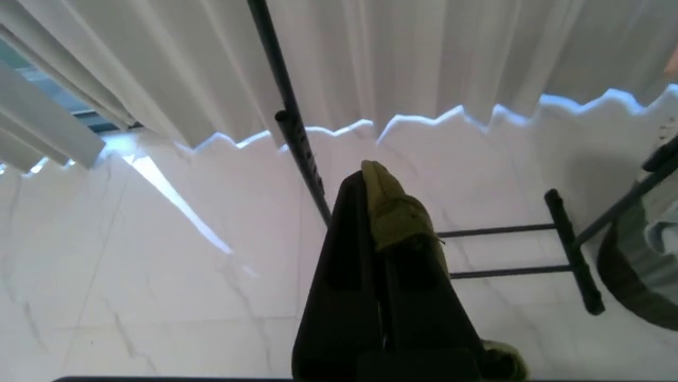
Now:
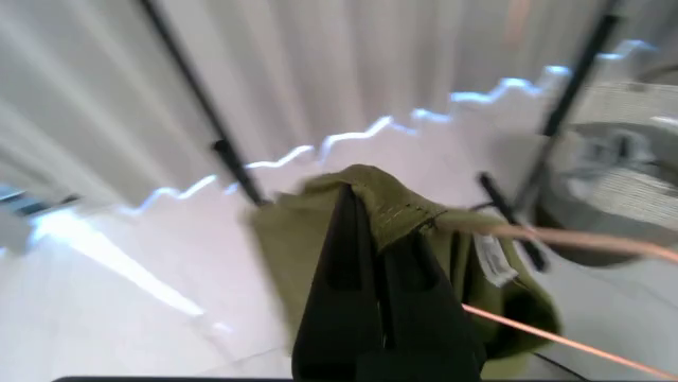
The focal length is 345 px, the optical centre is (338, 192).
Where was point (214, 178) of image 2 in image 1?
[270, 134]
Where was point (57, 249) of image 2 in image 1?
[118, 170]
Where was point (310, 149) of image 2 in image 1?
[371, 124]
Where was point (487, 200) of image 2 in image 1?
[550, 221]
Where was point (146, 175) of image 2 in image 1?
[209, 120]
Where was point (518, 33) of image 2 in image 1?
[644, 39]
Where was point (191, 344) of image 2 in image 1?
[219, 289]
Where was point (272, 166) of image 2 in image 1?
[330, 133]
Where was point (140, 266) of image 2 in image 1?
[186, 204]
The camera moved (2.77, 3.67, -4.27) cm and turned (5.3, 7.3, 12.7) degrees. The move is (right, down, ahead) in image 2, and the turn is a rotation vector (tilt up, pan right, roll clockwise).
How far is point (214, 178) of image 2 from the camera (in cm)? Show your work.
Same point in image 1: (270, 134)
Lens distortion: small
Without the rotation = (270, 134) rotated by (-5.3, -7.3, -12.7) degrees = (216, 186)
Shift in y = 186 - 178 = 8 px, too small to triangulate
Estimated depth ≈ 142.9 cm
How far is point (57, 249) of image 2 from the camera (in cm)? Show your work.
Same point in image 1: (118, 170)
Lens distortion: small
Without the rotation = (118, 170) rotated by (-5.3, -7.3, -12.7) degrees = (54, 260)
Shift in y = 260 - 249 = 11 px
Pixels from centre = 260 - 192 = 68 px
Depth = (focal length · move down - pixels from centre · move ahead) / shift = (345 · 3.67 - 68 · (-4.27)) / 11 = (1266.15 - (-290.36)) / 11 = 1556.51 / 11 = 141.5 cm
